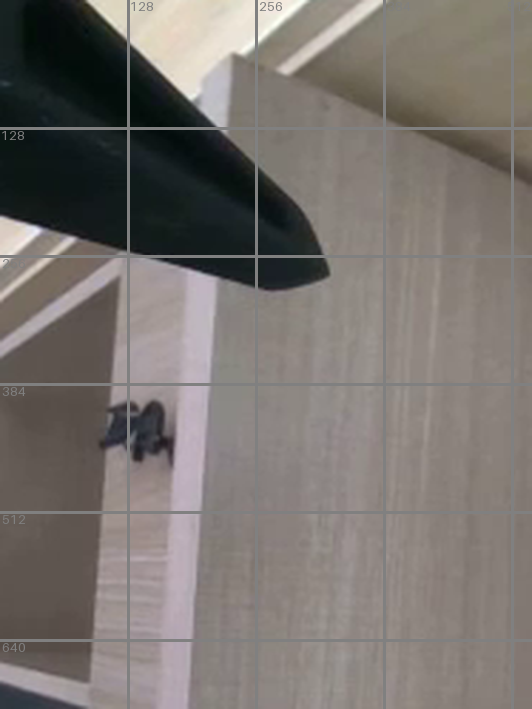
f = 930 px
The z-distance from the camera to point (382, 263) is 49.1 centimeters.
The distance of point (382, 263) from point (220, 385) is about 11.7 centimeters.
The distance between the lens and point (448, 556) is 48.5 centimeters.
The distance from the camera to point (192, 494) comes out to 41.6 centimeters.
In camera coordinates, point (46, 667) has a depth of 67.5 centimeters.
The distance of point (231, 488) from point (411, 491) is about 10.7 centimeters.
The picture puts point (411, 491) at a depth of 47.8 centimeters.
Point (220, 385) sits 42.6 centimeters from the camera.
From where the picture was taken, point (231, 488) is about 41.9 centimeters away.
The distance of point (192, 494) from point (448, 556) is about 15.2 centimeters.
